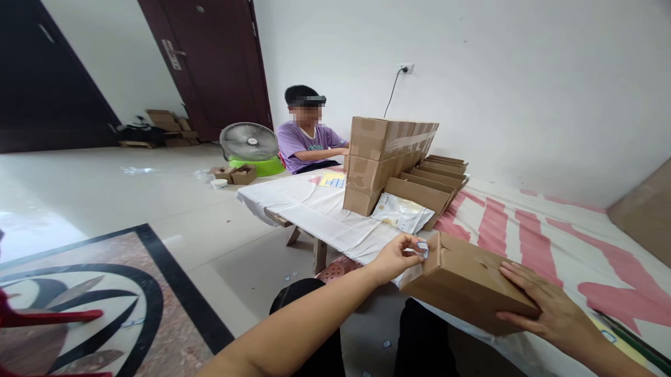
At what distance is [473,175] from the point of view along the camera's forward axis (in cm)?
110.5

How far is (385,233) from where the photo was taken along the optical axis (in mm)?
557

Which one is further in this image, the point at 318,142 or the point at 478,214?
the point at 318,142

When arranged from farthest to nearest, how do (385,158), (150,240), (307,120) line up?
(150,240) > (307,120) > (385,158)

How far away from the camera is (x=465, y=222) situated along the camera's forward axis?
2.019 ft

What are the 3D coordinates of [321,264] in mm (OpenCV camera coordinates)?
(-60, 497, 911)

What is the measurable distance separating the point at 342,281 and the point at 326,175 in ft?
2.580

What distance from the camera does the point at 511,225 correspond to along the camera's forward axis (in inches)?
23.44

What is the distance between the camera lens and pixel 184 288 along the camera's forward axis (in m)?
0.945

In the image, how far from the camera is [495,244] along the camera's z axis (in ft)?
1.633

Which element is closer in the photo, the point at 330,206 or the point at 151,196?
the point at 330,206

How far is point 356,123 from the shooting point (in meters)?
0.478

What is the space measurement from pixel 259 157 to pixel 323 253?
1734 millimetres

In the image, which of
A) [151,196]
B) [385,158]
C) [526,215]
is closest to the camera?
[385,158]

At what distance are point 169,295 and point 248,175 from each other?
122.8 centimetres

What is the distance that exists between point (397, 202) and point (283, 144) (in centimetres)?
92.3

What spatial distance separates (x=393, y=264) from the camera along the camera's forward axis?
0.940 ft

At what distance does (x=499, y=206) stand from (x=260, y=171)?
216.8 centimetres

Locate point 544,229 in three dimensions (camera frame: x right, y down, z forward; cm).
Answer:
(84.8, 22.4, 56.8)

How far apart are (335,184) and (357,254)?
0.503m

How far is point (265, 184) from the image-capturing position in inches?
35.17

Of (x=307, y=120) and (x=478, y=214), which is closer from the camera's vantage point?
(x=478, y=214)

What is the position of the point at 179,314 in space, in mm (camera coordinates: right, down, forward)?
(-599, 655, 830)
